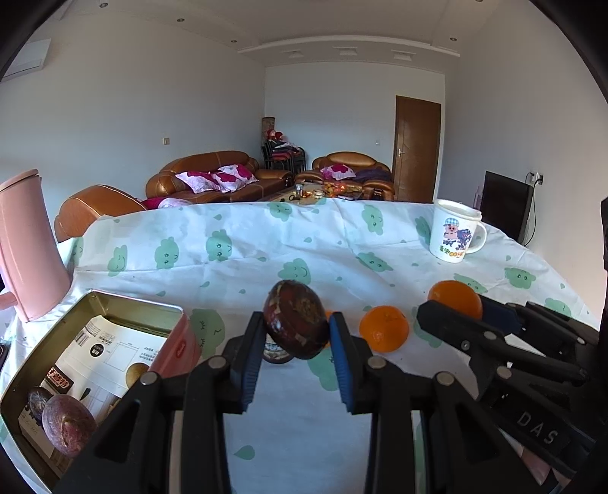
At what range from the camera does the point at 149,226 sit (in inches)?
13.77

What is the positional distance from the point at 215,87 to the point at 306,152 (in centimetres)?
216.5

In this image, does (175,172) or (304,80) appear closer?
(175,172)

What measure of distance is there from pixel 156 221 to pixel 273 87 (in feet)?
16.013

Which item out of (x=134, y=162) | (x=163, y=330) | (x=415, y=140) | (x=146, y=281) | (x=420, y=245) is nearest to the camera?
(x=163, y=330)

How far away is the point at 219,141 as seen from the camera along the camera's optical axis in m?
3.146

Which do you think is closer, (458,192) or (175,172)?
(175,172)

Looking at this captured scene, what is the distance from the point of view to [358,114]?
3595mm

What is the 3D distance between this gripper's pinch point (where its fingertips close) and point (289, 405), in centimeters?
7.7

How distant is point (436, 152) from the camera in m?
3.452

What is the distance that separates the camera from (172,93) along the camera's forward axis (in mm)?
2059

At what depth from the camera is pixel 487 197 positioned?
150.3 cm

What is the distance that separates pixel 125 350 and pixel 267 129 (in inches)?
190.66

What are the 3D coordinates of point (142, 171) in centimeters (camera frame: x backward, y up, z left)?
(-206.9, 101.0, 176.3)

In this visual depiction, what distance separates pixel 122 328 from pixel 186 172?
2500 mm

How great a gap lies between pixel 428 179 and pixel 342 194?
9.139 ft

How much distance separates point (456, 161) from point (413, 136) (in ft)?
3.228

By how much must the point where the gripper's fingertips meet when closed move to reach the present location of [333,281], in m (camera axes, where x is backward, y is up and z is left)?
(-0.172, 0.007, -0.047)

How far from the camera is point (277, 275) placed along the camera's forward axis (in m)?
0.316

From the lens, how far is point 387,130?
11.719 feet

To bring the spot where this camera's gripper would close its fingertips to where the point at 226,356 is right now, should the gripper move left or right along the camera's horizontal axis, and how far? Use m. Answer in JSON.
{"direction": "left", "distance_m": 0.028}

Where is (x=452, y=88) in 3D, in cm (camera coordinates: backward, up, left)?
(-249.9, 297.2, -269.2)

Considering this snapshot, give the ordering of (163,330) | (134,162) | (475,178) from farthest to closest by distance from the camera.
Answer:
(475,178) → (134,162) → (163,330)

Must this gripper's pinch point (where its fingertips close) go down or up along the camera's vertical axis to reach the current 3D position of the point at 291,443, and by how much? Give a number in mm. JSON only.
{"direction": "down", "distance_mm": 90}

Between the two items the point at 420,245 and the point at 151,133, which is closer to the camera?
the point at 420,245

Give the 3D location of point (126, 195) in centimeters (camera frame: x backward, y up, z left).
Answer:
(-100.1, 35.8, 95.4)

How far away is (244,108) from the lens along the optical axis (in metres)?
3.468
